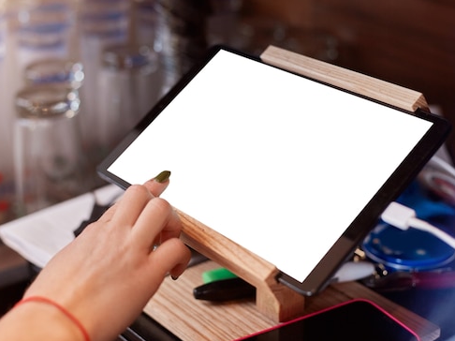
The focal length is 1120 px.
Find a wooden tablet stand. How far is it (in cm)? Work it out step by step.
Location: (250, 261)
Edges: (241, 276), (349, 70)
Size in pixels = sqrt((349 - 241)^2 + (276 - 70)^2) = 233 px
True size: about 18.3 cm
Distance from the camera = focal length * true size / size in pixels = 1120 * 18.3 / 233 = 88.0 cm
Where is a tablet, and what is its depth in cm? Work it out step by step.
Location: (278, 159)
Edges: (126, 137), (407, 182)
Size in pixels = sqrt((407 - 126)^2 + (182 - 137)^2) = 285 px
True size: about 22.4 cm
Distance from the camera = focal length * true size / size in pixels = 1120 * 22.4 / 285 = 88.0 cm
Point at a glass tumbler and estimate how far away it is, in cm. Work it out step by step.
Location: (47, 147)
Edges: (44, 207), (50, 85)
Size in pixels = sqrt((50 - 44)^2 + (207 - 85)^2) = 122 px
True size: about 14.6 cm
Distance from the camera = focal length * true size / size in pixels = 1120 * 14.6 / 122 = 134.0 cm
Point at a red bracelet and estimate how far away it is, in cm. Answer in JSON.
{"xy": [65, 313], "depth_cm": 80.8}
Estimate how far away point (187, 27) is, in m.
1.323
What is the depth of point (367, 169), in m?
0.844
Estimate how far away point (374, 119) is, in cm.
86.4
